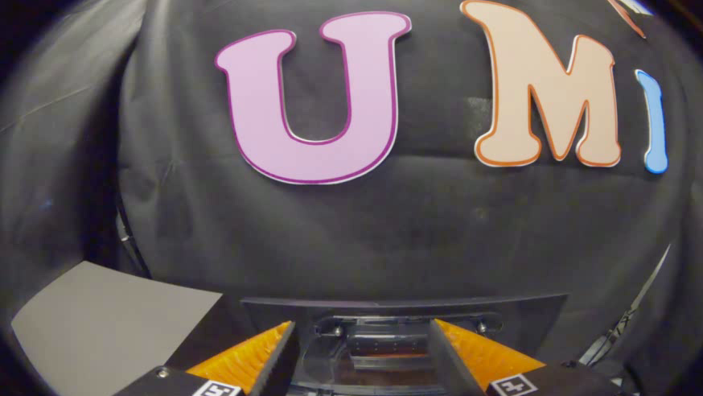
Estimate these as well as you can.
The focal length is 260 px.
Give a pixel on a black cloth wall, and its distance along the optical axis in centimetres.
(409,220), 39cm
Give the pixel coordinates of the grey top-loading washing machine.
not in this picture
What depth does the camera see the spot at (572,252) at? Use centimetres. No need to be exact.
36
